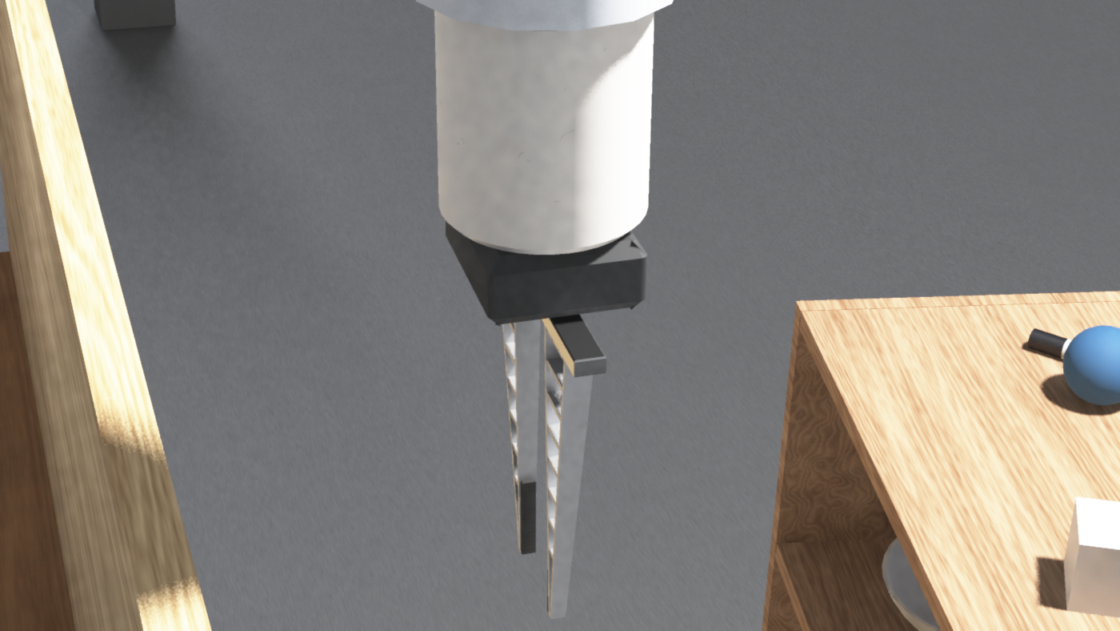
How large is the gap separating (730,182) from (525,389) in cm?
288.5

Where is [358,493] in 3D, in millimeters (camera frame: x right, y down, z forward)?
(-263, 232, 2695)

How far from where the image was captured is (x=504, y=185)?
0.62 metres

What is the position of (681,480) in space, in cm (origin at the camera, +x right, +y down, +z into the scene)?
(16.1, 21.9, 274.9)

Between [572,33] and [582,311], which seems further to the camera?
[582,311]

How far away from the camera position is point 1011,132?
380.6cm

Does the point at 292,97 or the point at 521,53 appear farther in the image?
the point at 292,97

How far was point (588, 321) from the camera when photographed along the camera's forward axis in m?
3.12

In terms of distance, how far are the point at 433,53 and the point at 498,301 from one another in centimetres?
345.0

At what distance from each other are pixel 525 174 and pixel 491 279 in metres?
0.04

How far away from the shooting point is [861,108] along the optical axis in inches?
152.71

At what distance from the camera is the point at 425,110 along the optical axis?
3.80 meters

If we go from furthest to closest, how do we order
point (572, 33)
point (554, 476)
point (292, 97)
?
point (292, 97) > point (554, 476) > point (572, 33)

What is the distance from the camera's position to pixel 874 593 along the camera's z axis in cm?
151.2

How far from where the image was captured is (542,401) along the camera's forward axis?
2.91 m

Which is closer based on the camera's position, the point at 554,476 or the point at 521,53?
the point at 521,53

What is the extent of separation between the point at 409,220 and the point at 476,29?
110.38 inches

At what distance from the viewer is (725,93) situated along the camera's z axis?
154.30 inches

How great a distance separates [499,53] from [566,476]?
14.7 cm

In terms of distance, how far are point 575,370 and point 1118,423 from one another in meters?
0.81

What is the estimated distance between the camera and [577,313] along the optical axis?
2.136 feet

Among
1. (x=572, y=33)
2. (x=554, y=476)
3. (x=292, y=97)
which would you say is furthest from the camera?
(x=292, y=97)

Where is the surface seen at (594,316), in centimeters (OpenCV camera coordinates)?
(5.1, 0.2, 313.5)
